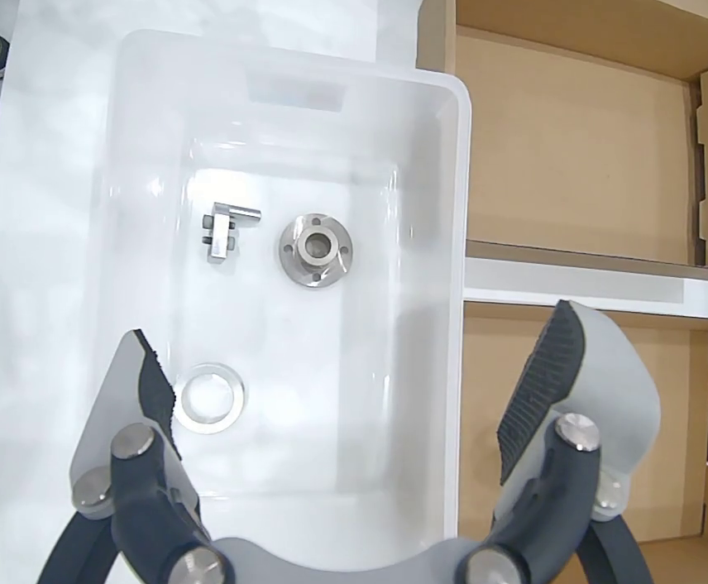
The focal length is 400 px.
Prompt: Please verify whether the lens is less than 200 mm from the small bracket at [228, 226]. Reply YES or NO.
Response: NO

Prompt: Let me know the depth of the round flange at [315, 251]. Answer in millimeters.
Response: 306 mm

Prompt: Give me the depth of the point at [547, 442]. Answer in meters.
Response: 0.077 m

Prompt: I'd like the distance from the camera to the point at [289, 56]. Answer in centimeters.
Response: 22.8 cm

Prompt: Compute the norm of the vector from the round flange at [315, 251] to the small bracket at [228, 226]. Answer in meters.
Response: 0.065 m

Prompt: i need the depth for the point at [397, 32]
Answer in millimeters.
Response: 330 mm

